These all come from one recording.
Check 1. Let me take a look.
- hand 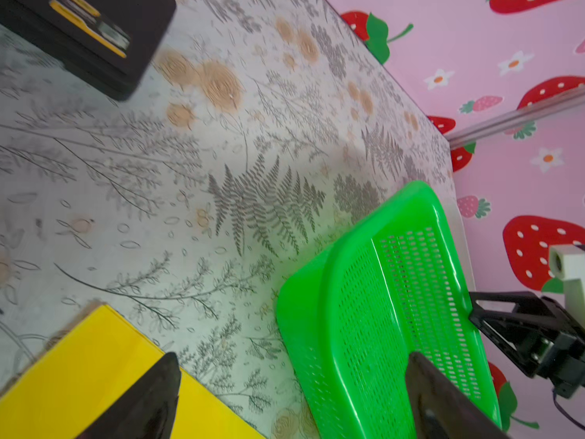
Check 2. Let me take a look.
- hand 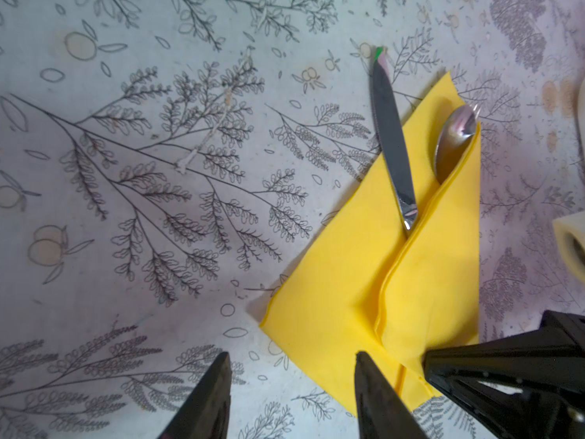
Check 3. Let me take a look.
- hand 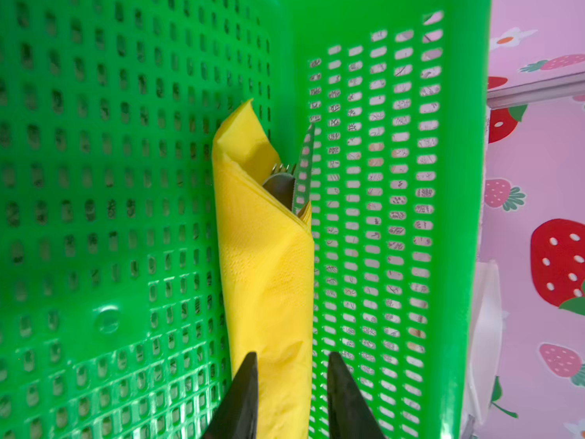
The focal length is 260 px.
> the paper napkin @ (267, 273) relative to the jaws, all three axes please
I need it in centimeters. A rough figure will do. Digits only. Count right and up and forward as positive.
[-1, 1, 4]
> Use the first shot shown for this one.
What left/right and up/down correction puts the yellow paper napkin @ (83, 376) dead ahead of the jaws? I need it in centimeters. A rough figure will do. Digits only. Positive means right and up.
[-12, -6]
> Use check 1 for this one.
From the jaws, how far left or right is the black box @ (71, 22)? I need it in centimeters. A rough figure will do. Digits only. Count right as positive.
-13
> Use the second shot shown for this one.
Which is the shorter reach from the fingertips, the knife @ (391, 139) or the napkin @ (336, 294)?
napkin
